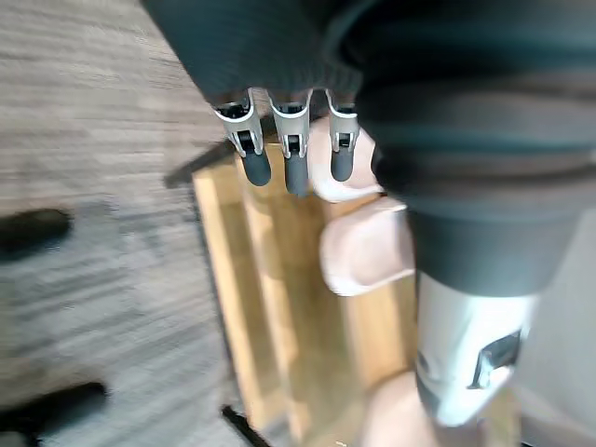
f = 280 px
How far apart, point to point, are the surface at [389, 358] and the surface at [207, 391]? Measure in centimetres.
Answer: 49 centimetres
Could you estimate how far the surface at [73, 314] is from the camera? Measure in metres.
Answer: 0.47 metres
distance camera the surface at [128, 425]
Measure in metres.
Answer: 0.52 metres
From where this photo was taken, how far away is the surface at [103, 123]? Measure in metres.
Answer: 0.50 metres
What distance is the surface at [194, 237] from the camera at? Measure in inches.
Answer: 24 inches
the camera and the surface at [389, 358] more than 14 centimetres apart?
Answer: yep
